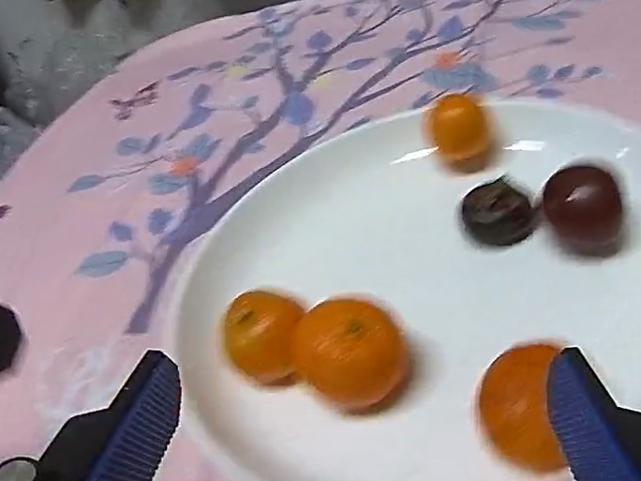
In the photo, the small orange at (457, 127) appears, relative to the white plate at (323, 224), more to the right.
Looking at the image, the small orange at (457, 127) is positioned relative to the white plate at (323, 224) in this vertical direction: up.
